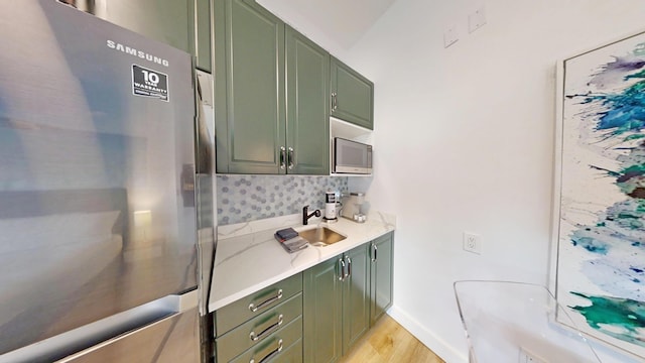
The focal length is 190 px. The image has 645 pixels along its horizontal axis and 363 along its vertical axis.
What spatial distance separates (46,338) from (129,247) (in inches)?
6.5

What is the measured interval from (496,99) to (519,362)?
1.38m

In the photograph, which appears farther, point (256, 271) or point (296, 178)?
point (296, 178)

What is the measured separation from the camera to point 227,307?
72 centimetres

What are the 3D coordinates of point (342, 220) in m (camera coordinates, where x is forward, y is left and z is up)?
(1.81, -0.19, -0.38)

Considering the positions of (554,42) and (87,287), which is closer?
(87,287)

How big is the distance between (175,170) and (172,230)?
5.7 inches

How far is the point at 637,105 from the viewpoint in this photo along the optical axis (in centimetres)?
69

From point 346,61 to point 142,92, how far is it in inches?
82.6

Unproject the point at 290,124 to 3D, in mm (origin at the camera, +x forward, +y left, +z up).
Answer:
(1198, 205, 368)

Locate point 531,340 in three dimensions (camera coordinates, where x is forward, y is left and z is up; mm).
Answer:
(917, -1035, -786)

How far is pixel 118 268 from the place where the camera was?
38 cm

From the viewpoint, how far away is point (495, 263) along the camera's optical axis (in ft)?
3.60

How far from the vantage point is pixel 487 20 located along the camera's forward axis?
1.09 metres

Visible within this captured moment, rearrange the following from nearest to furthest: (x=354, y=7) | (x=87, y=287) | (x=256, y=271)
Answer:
(x=87, y=287), (x=256, y=271), (x=354, y=7)

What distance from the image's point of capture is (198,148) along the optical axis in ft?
1.92

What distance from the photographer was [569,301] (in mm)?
840

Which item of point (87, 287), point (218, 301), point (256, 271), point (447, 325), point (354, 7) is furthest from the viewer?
point (354, 7)

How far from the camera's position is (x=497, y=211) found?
1.08m

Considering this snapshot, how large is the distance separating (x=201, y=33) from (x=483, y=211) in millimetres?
1789

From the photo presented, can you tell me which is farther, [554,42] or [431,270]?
[431,270]

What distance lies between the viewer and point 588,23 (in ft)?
2.63

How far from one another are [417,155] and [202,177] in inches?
56.1
